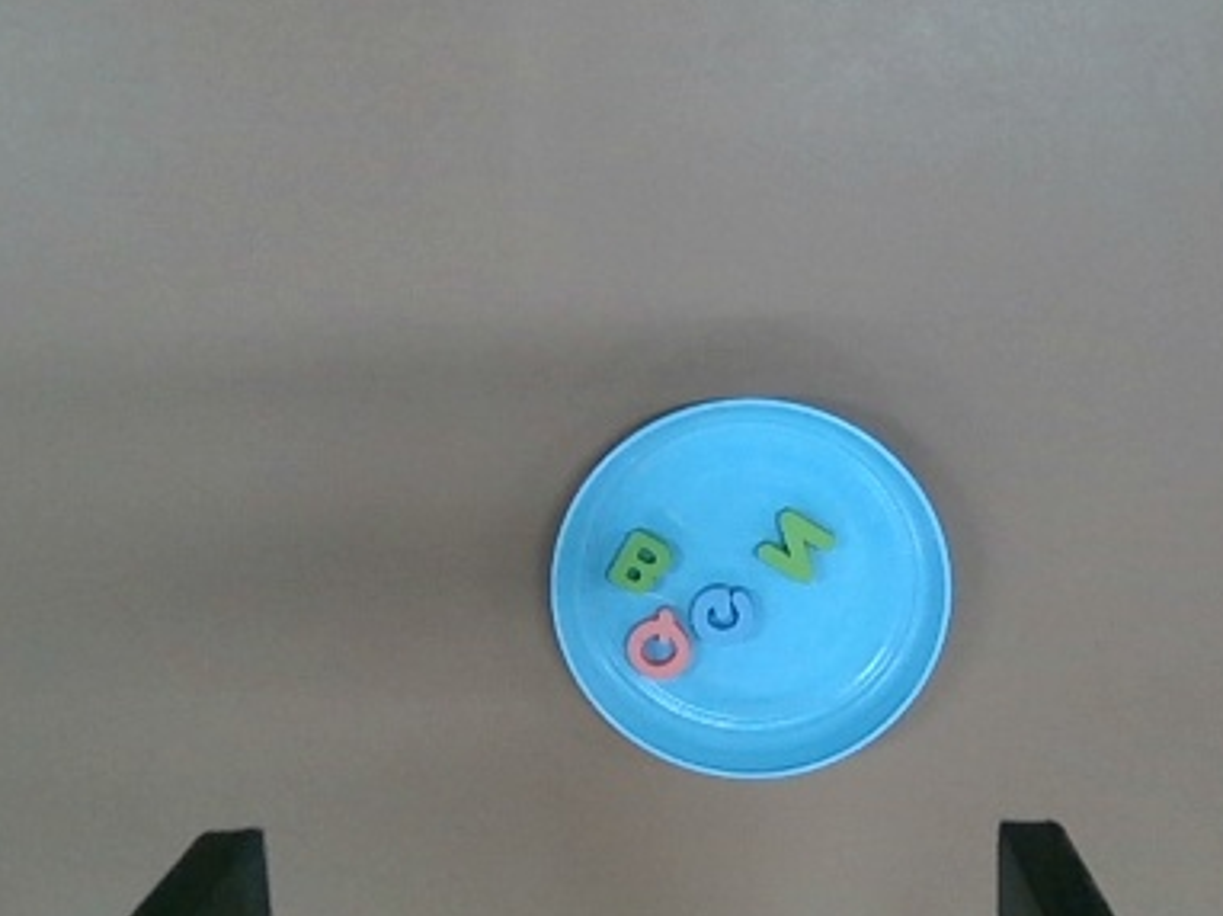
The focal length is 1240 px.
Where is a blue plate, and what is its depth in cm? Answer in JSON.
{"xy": [741, 466], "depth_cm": 62.1}
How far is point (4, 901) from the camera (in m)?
0.688
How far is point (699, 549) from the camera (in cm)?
63.1
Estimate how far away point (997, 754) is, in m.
0.652
